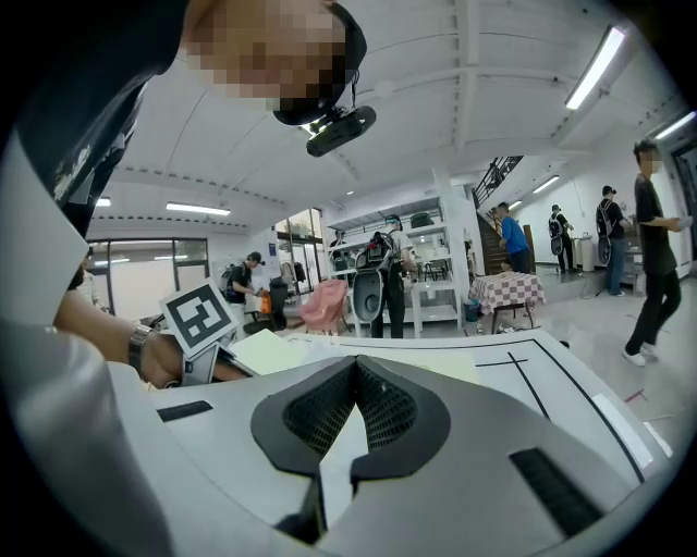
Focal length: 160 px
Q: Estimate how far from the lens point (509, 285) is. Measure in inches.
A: About 53.8 in.
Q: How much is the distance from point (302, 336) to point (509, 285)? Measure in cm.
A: That's roughly 198.7 cm.
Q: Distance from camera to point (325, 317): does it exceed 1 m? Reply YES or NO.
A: YES
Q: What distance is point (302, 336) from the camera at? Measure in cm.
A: Looks like 57.9 cm.
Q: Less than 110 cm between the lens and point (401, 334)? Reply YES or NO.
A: NO
